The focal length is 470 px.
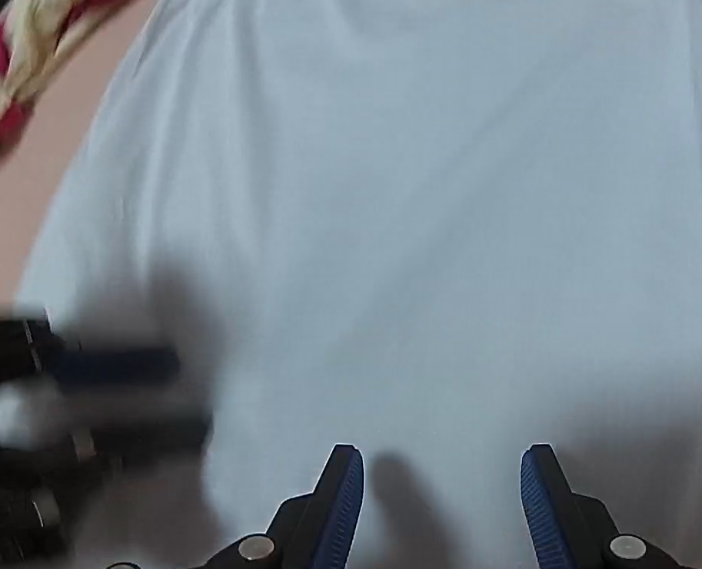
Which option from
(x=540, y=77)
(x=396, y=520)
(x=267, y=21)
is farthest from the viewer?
(x=267, y=21)

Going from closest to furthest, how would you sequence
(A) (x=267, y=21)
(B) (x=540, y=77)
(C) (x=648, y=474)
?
(C) (x=648, y=474) < (B) (x=540, y=77) < (A) (x=267, y=21)

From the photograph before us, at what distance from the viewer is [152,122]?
0.873 ft

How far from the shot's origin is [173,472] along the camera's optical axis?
18.2 centimetres

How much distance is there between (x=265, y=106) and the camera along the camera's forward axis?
0.750 feet

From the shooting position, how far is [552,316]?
15.0 centimetres

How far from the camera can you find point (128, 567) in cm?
7.2

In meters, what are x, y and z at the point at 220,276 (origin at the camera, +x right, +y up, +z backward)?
(-0.058, 0.004, -0.205)

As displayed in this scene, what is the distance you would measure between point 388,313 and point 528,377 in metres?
0.055

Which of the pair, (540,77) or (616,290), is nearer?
(616,290)

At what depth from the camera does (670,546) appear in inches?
4.35

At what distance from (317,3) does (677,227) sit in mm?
228

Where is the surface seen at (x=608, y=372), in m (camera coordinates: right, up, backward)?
(0.084, -0.029, -0.137)

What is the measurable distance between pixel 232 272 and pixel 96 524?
5.65 inches

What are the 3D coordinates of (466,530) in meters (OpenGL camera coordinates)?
(0.036, -0.082, -0.138)

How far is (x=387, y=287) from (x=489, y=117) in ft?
0.270

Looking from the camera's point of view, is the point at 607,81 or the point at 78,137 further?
the point at 78,137

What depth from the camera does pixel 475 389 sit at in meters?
0.152

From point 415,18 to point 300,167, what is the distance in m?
0.100

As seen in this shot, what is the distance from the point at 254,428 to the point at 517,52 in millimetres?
195

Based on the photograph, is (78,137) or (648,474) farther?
(78,137)

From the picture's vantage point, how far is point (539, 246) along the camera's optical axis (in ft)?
0.520

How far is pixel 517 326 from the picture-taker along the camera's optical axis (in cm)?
15.3
